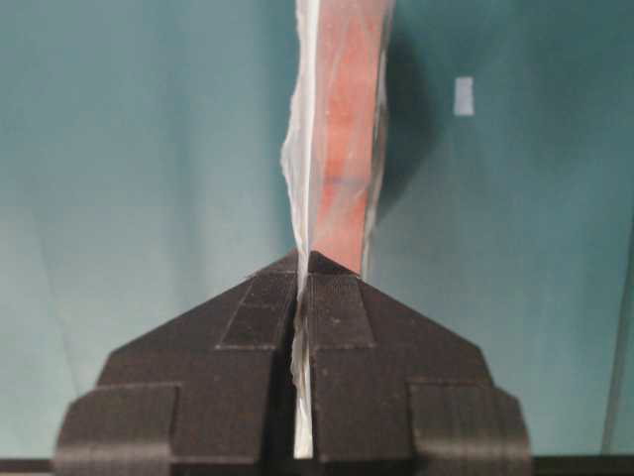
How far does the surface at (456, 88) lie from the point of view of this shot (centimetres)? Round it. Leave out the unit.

31

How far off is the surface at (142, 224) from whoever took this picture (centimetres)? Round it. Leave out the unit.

37

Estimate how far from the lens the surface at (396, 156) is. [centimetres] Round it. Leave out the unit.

33

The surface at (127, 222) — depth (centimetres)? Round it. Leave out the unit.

37

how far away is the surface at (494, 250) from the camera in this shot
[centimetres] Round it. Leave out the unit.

34

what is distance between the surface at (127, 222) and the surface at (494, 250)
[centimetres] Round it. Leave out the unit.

20

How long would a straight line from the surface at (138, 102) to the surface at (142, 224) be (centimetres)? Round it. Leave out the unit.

7

